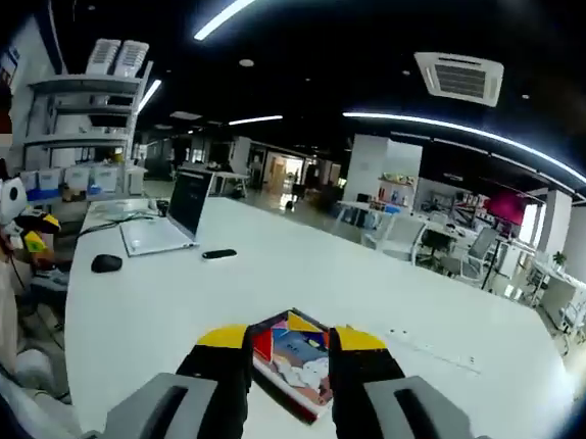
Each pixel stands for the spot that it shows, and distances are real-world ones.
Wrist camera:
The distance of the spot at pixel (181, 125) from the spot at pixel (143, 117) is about 1.19 m.
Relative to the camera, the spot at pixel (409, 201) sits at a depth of 3.39 m.
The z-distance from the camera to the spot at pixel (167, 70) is 2.65 m.
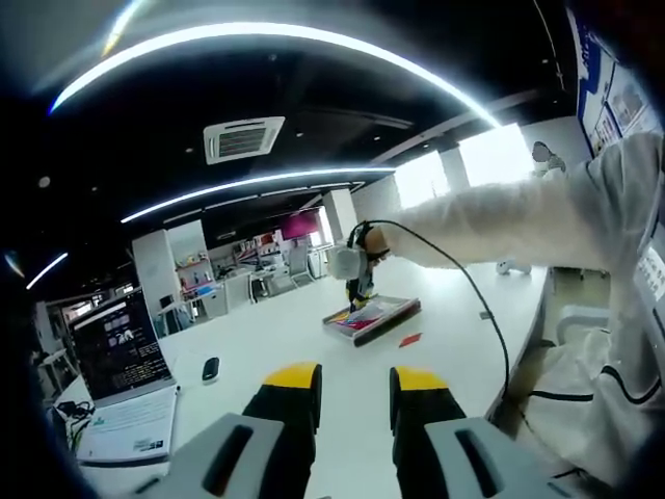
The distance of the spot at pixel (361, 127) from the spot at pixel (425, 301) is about 3.12 m.
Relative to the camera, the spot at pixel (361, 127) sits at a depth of 2.82 m.
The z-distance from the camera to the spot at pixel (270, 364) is 0.42 m.
